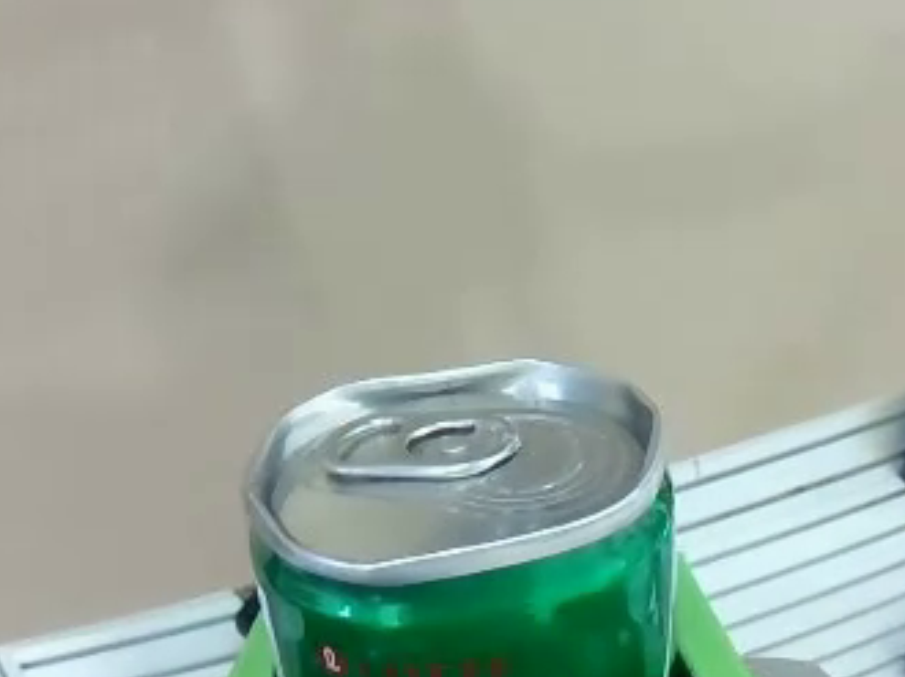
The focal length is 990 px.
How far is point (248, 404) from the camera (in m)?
0.429
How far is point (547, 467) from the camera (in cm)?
10.6
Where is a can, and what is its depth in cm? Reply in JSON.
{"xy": [464, 533], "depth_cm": 9.8}
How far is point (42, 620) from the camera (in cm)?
44.8
